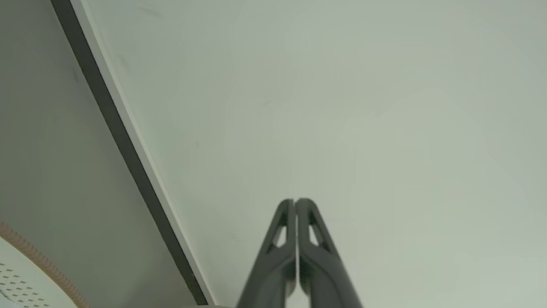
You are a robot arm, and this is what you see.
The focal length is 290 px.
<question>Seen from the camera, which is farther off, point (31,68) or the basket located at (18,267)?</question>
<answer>point (31,68)</answer>
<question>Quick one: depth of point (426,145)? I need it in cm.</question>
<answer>approx. 63.3 cm</answer>
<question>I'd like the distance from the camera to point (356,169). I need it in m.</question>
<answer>approx. 0.681 m</answer>
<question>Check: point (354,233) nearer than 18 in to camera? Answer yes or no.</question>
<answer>no</answer>
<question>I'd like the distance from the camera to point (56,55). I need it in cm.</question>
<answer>approx. 60.2 cm</answer>
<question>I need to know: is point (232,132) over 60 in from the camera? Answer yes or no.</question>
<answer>no</answer>
